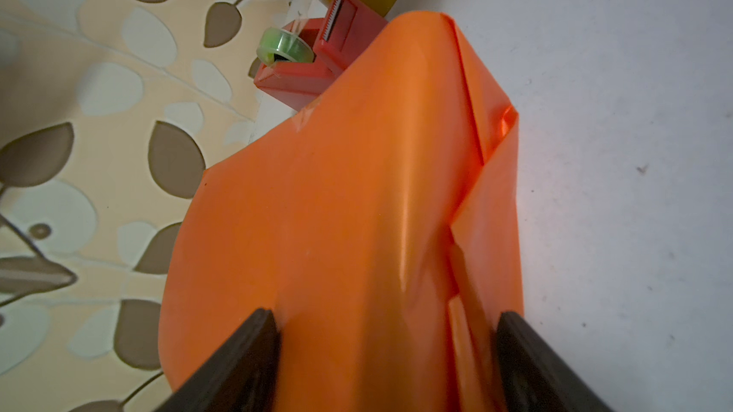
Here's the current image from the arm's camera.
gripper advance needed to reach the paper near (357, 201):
1cm
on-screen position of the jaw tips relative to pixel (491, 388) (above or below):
Above
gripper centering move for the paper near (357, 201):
Left: 1cm; up: 4cm
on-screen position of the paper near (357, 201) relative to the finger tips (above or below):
Above
